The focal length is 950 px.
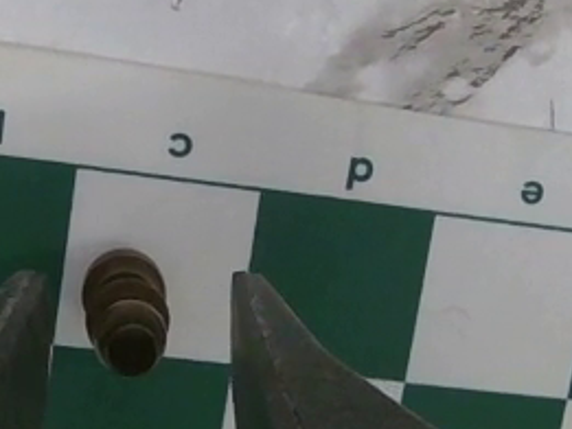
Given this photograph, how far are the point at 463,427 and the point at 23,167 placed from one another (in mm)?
109

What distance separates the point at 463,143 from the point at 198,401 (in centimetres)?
7.7

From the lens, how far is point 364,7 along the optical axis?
0.193 meters

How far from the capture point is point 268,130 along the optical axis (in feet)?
0.628

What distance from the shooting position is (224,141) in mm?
190

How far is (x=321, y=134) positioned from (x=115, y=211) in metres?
0.044

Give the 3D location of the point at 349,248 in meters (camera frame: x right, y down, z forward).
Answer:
(0.012, 0.007, 0.199)

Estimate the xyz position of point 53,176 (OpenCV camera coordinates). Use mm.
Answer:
(-46, -8, 184)

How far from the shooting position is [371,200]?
0.651 ft

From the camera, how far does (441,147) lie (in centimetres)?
20.0

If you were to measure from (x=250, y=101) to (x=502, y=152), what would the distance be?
54mm

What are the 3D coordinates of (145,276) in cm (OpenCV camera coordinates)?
(-2.7, 1.2, 18.0)

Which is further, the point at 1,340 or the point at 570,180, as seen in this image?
the point at 570,180

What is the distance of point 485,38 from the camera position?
0.199 metres

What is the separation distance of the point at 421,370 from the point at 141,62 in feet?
0.288

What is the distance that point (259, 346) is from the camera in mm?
111

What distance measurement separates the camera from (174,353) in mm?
195

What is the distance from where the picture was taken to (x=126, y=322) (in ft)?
0.517

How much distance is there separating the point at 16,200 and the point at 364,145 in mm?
71
